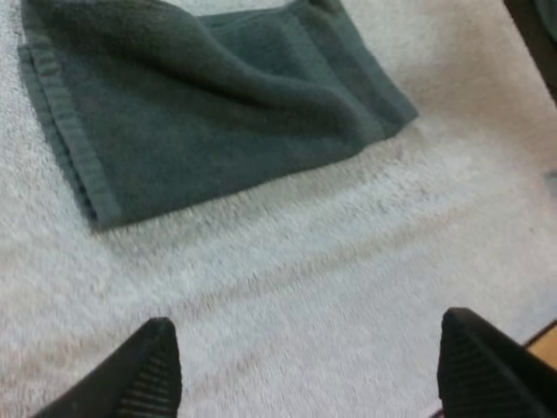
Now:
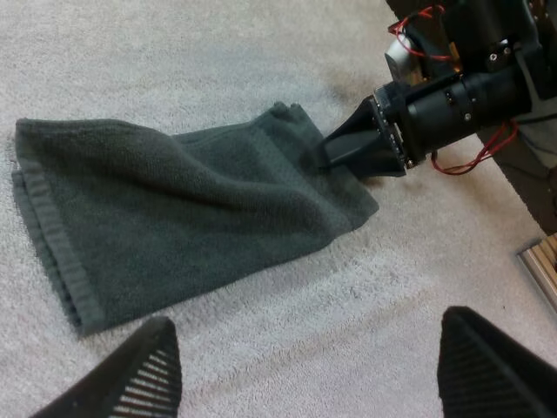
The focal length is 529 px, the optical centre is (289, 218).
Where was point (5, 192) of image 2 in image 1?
[10, 69]
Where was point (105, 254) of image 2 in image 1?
[122, 146]
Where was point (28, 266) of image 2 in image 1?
[36, 152]
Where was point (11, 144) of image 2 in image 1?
[15, 13]
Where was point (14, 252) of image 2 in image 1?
[21, 136]
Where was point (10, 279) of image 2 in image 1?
[16, 165]
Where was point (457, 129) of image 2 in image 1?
moved
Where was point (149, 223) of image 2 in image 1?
[169, 115]
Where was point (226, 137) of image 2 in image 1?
[256, 23]
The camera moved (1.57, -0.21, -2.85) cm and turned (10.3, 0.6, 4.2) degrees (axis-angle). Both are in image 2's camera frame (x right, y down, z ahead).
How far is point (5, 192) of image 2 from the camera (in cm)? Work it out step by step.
Match in image 1: (10, 69)
Lens distortion: small
Corrected for the turn = (10, 69) rotated by (-10.3, -0.6, -4.2) degrees = (5, 187)
Parallax in y = 187 - 192 = -5 px, too small to triangulate
Depth ≈ 34.5 cm
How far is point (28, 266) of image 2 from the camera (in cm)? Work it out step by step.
Match in image 1: (36, 152)
Lens distortion: small
Corrected for the turn = (36, 152) rotated by (-10.3, -0.6, -4.2) degrees = (29, 266)
Parallax in x = 29 - 28 = 1 px, too small to triangulate
Depth ≈ 32.9 cm
